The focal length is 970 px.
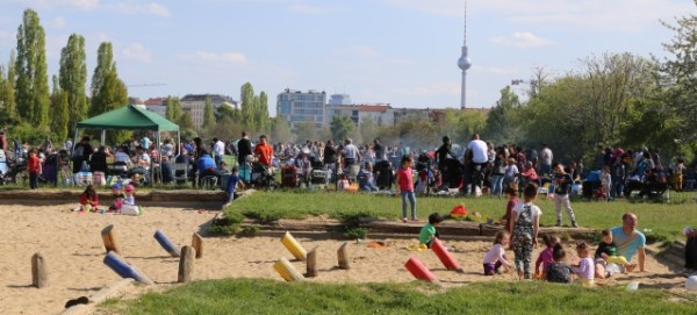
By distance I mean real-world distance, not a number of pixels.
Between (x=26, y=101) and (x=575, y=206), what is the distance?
2151 inches

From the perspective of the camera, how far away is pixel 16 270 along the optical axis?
50.9 ft

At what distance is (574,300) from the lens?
1127 centimetres

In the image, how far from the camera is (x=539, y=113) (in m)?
59.1

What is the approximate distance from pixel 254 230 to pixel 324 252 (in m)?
2.58

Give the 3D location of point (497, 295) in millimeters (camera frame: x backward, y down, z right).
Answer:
(-11539, 1650, 1782)

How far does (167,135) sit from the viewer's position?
184ft

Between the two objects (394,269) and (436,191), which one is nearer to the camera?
(394,269)

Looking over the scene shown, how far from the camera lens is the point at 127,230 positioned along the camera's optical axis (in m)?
20.7

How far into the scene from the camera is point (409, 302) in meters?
11.2

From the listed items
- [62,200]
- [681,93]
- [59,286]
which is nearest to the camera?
[59,286]

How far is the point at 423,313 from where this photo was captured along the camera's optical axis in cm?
1077

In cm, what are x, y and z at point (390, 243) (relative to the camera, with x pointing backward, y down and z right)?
(-1906, 170, 84)

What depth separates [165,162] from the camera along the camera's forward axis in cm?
2884

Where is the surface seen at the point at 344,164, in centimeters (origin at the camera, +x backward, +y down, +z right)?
(-3011, 22, -13)

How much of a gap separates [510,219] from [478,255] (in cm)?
327

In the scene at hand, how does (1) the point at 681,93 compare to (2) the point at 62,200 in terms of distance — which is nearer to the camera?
(2) the point at 62,200

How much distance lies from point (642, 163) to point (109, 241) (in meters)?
15.6

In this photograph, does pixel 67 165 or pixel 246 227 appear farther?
pixel 67 165

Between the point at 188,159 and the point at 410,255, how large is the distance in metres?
13.5

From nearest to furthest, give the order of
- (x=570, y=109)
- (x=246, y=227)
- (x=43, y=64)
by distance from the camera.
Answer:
(x=246, y=227)
(x=570, y=109)
(x=43, y=64)

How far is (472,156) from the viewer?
2509 cm

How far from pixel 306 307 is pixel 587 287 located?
368cm
